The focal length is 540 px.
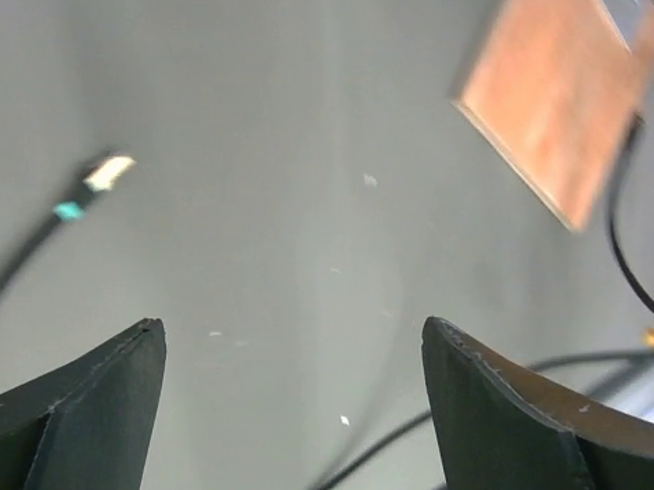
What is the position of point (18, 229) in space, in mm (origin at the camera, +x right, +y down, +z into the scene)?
(-156, -8, 263)

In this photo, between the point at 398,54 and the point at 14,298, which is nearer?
the point at 14,298

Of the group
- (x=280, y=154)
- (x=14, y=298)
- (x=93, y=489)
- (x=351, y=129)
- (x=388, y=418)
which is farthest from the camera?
(x=388, y=418)

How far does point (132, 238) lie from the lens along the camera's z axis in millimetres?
300

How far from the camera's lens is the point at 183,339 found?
0.33m

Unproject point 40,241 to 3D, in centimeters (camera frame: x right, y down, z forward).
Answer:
(-14.9, -0.2, 27.0)

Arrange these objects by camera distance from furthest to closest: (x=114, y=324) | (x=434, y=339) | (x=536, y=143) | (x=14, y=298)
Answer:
(x=536, y=143) → (x=114, y=324) → (x=14, y=298) → (x=434, y=339)

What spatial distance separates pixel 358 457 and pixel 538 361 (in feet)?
0.81

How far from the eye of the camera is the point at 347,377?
41.8cm

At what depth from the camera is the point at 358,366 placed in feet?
1.39

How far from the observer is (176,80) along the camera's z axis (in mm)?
302

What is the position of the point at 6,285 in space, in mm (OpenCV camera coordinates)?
(-164, 21, 263)

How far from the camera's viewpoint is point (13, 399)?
8.6cm

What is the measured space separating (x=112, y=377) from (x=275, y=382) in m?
0.28

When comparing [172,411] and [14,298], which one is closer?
[14,298]

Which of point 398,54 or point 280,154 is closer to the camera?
point 280,154

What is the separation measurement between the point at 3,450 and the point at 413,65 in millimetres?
392

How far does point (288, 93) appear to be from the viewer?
347mm

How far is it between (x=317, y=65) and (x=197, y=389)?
0.736ft

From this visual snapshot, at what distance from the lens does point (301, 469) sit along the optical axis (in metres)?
0.41

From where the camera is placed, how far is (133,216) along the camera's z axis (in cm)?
29.8

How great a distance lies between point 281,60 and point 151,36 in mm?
84

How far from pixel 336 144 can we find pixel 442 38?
128 mm
